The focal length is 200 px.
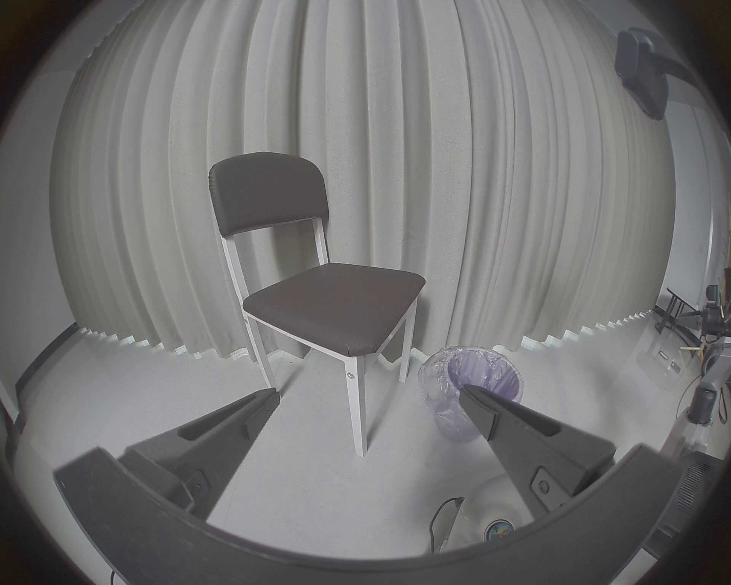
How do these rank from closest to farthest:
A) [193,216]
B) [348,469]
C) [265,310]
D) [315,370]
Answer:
[265,310], [348,469], [193,216], [315,370]

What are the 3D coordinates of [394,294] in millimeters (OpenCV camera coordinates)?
(69, 0, 444)

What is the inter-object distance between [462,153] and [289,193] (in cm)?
55.6

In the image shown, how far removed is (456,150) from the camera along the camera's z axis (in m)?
0.52

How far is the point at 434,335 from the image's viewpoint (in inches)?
31.75

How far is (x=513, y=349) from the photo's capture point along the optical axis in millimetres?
840

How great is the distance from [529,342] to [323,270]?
117.5 centimetres

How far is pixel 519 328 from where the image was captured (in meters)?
0.79

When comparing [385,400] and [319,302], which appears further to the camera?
[385,400]

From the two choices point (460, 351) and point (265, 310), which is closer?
point (265, 310)

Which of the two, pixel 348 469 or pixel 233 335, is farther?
pixel 233 335

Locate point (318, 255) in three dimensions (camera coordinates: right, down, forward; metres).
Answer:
(-0.170, -0.144, 0.727)

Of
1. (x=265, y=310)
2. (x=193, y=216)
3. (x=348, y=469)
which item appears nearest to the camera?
(x=265, y=310)

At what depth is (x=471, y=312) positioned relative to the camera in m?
0.77

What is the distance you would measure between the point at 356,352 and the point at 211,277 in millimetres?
744

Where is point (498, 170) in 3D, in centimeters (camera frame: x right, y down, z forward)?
(44.9, -41.4, 51.6)

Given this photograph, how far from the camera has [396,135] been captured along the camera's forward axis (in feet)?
1.61

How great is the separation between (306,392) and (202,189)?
851mm

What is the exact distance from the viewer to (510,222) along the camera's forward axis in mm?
598

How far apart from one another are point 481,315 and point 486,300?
0.237 feet

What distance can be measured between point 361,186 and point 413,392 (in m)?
0.76

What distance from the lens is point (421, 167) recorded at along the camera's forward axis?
0.56m

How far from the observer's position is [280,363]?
2.726ft
